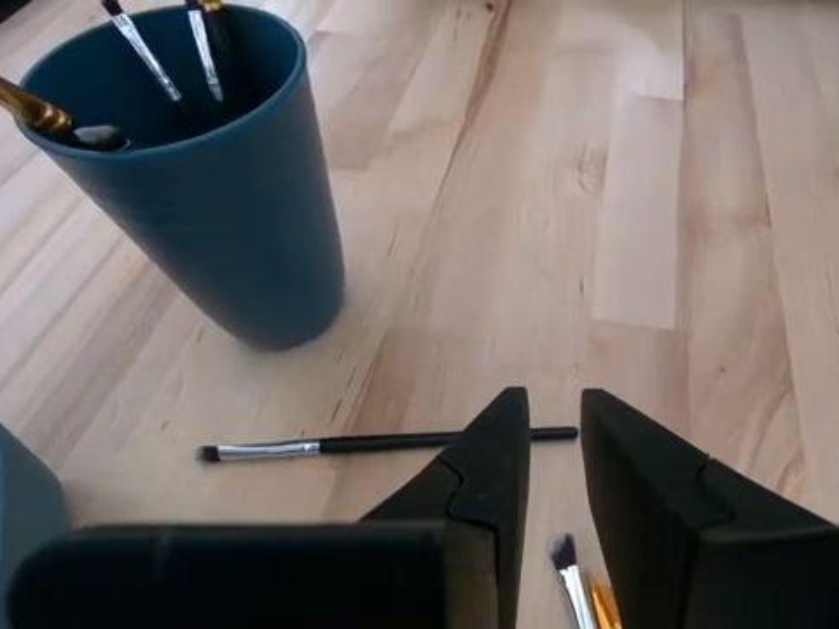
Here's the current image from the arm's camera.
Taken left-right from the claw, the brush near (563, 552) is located 1.2 centimetres to the right.
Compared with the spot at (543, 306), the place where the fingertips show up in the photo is lower.
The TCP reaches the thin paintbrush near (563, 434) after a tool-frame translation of 1.4 centimetres to the right, 7.1 centimetres down and 11.1 centimetres forward.
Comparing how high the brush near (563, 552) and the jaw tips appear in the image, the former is lower.
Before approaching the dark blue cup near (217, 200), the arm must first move 10.2 centimetres to the left and 3.0 centimetres up.
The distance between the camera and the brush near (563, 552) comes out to 21.1 centimetres.
